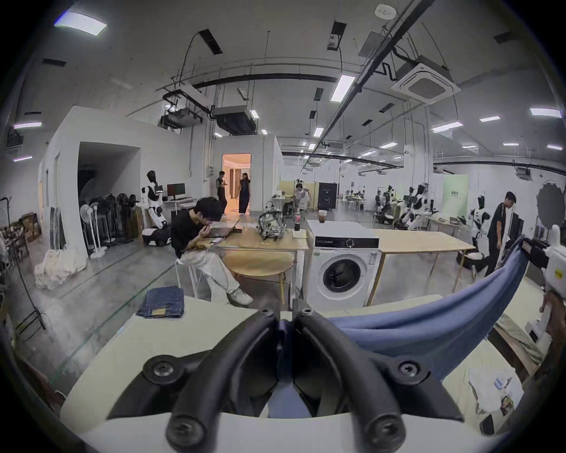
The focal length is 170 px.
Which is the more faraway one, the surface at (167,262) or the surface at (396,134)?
surface at (396,134)
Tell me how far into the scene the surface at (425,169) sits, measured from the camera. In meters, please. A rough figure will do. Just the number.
4.7
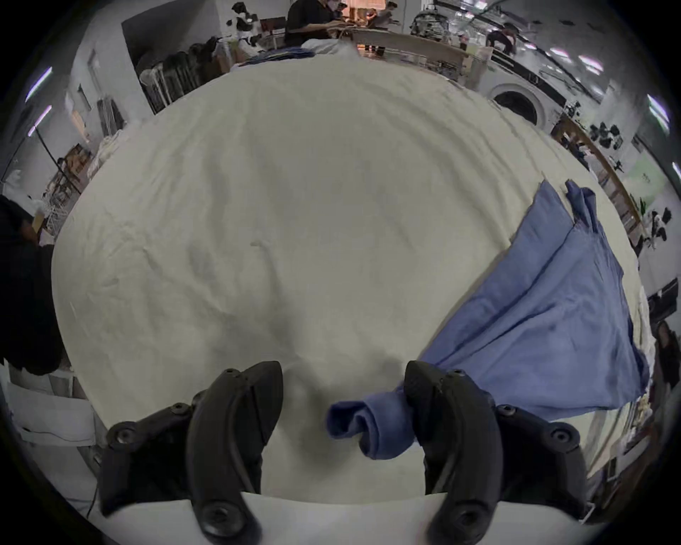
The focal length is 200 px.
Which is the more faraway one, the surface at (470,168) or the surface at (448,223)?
surface at (470,168)
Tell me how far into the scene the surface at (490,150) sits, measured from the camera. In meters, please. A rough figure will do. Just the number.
0.2
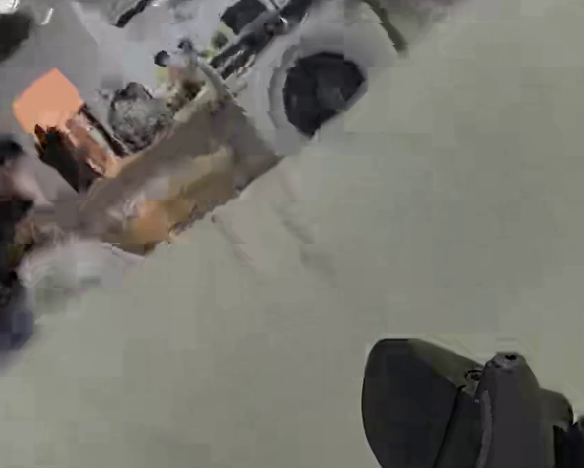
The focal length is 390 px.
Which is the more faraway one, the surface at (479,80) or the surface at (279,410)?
surface at (479,80)
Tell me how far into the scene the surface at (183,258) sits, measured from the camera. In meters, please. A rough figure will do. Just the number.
0.8
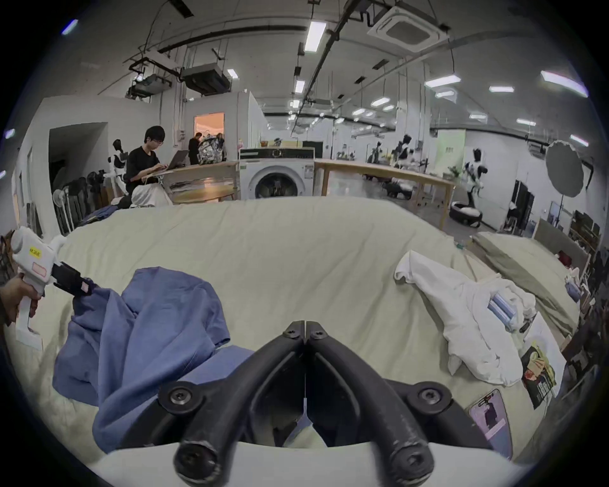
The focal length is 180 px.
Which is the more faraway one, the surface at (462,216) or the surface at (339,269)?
surface at (462,216)
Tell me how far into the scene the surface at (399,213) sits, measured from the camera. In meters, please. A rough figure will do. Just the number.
0.8
